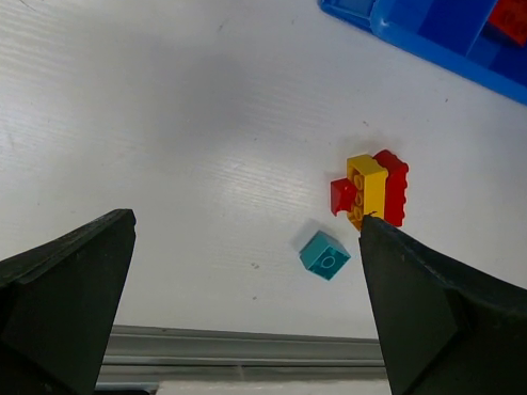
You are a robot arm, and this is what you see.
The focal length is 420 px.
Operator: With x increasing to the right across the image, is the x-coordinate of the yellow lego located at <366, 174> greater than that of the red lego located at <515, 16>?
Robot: No
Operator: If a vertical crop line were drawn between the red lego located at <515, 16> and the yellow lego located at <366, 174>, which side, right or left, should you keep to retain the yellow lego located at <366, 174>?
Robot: Left
